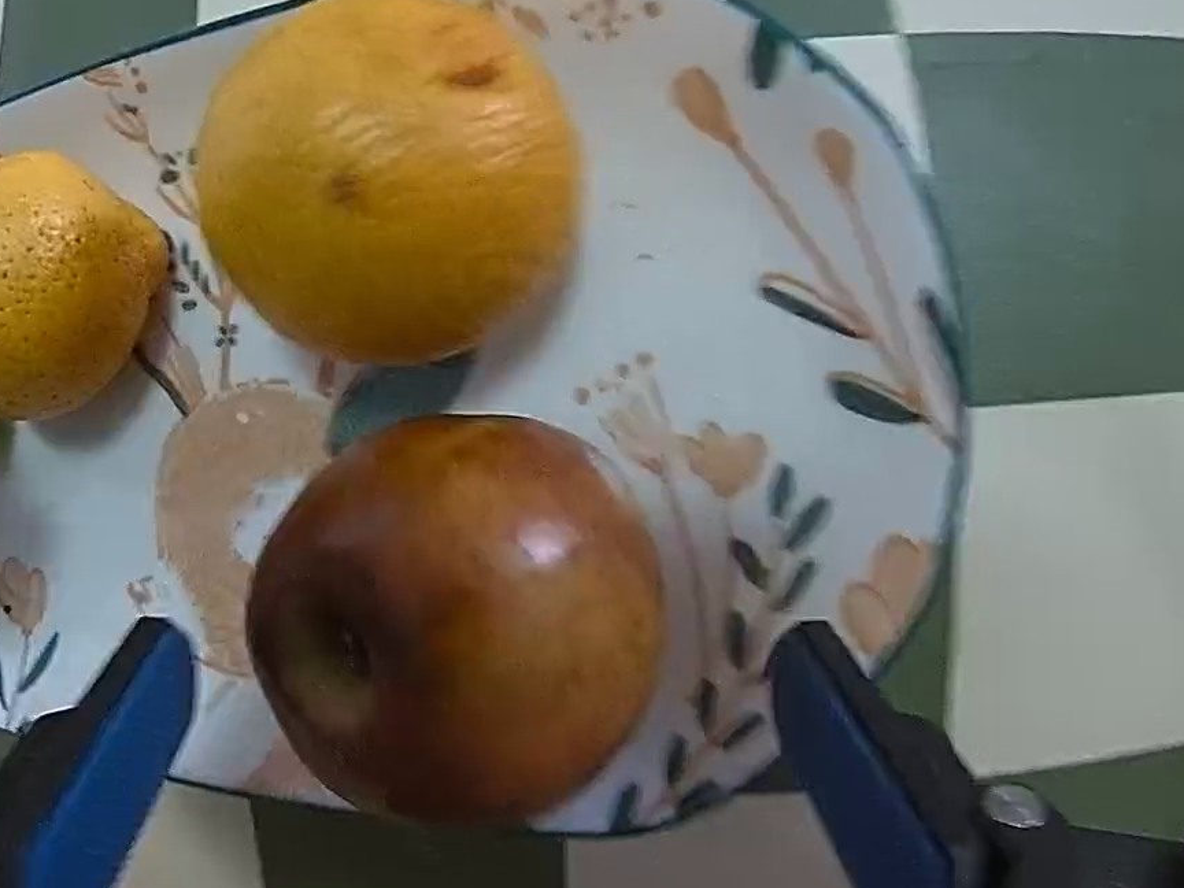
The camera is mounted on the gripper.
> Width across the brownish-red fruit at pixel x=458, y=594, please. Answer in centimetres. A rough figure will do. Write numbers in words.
Seven centimetres
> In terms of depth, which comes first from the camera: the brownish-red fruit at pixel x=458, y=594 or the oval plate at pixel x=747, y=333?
The brownish-red fruit
